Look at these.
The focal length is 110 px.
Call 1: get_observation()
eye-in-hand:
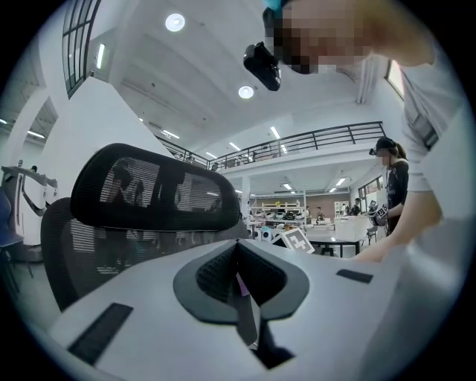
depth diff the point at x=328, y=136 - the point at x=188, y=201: 2.77m
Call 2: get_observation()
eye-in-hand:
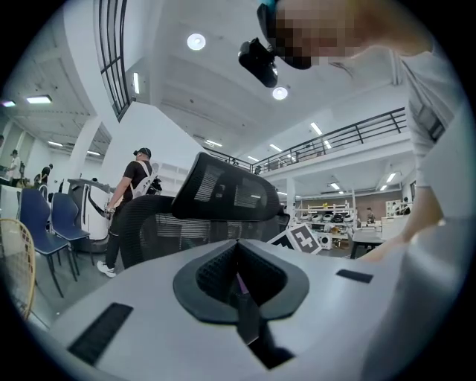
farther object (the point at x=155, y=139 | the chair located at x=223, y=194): the point at x=155, y=139
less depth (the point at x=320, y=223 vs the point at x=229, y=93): the point at x=320, y=223
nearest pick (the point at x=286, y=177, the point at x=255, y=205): the point at x=255, y=205
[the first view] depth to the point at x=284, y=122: 4.68m
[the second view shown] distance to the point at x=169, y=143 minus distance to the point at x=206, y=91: -1.57m
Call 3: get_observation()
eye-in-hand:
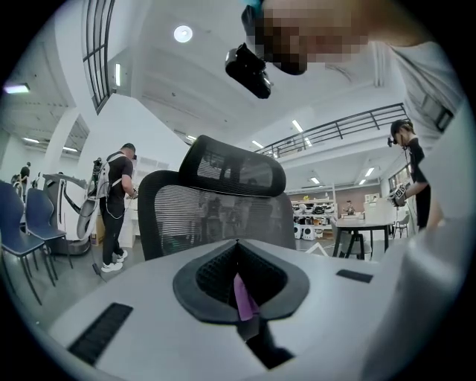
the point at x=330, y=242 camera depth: 2.26m
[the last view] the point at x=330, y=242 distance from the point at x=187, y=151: 4.56m
